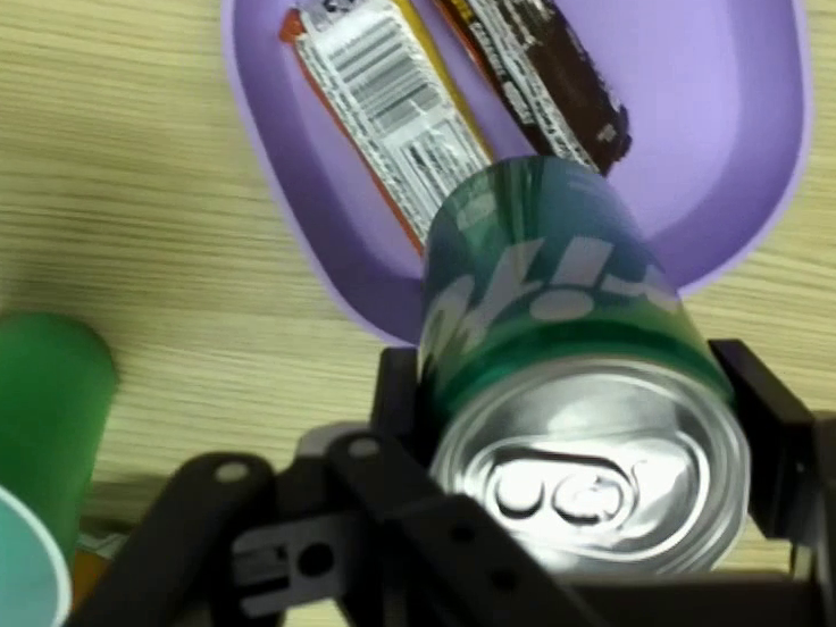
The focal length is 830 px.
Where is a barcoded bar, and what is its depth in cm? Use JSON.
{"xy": [396, 94], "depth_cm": 27.5}
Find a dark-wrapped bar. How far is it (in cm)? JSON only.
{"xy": [519, 32], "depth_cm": 26.6}
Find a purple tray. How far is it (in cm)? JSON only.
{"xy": [703, 50], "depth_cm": 30.3}
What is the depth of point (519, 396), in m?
0.131
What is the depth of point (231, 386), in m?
0.352
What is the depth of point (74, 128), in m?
0.304
